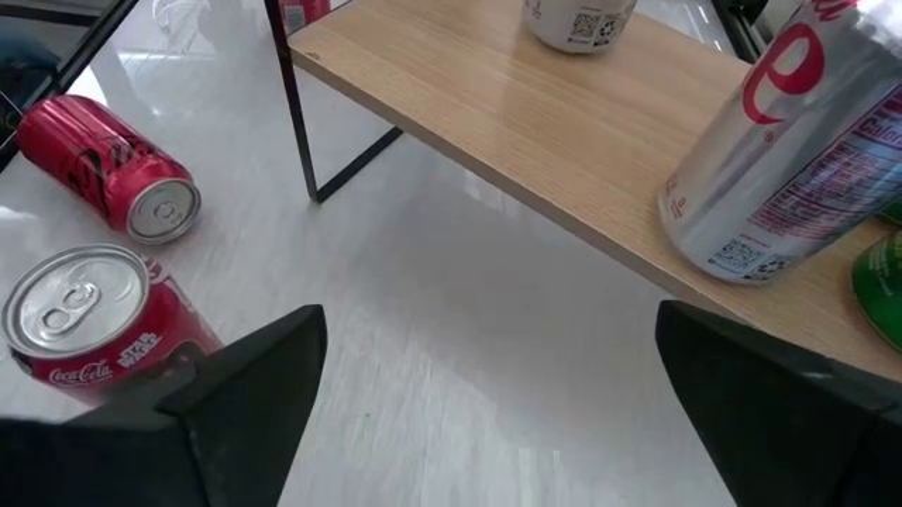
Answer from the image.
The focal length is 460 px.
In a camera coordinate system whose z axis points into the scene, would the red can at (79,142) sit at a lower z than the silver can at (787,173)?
no
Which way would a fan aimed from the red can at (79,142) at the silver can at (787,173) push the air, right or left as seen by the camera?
right
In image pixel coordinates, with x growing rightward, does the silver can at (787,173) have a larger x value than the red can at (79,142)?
yes
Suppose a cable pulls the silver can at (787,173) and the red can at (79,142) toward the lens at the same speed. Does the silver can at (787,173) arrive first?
yes
